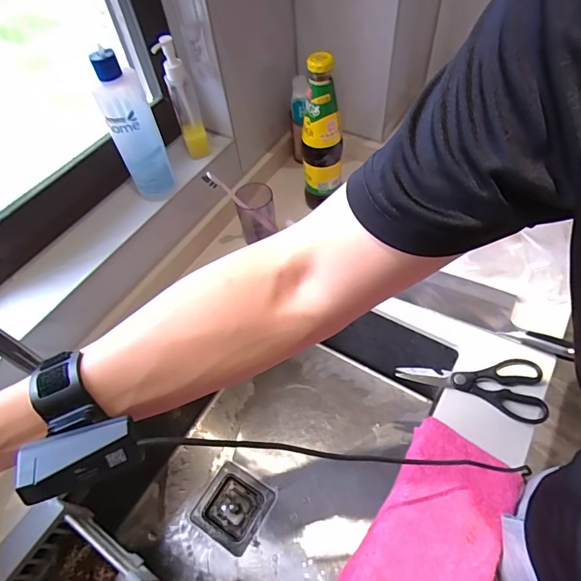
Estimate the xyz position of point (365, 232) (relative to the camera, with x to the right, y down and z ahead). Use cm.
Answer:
(4.1, -3.2, 22.8)

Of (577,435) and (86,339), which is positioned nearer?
(86,339)

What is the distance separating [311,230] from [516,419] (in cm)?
45.4

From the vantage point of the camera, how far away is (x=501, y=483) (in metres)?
0.51

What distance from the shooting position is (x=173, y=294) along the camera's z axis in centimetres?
29.5

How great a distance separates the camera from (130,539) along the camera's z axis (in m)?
0.71

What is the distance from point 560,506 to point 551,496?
24mm

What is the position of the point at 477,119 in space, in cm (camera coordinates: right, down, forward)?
(8.3, -7.6, 18.5)

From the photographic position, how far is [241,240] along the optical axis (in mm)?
790

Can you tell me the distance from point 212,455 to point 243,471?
66mm

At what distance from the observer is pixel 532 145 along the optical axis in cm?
17.8

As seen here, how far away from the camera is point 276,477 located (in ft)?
2.50

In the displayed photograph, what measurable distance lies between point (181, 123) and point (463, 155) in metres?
0.60

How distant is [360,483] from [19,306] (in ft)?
2.04

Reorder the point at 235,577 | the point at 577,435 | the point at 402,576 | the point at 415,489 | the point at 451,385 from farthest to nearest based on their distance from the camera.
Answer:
the point at 577,435
the point at 235,577
the point at 451,385
the point at 415,489
the point at 402,576

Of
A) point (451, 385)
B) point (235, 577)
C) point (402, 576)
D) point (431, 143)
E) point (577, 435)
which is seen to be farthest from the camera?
point (577, 435)

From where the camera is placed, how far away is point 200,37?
2.034ft

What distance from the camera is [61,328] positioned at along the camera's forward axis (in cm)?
58.3

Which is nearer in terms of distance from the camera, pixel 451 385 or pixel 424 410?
pixel 451 385

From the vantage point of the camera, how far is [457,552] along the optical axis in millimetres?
473

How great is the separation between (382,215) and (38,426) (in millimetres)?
267

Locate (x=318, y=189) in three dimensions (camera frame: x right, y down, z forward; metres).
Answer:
(0.051, -0.185, 0.761)

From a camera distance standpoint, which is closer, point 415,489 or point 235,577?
point 415,489
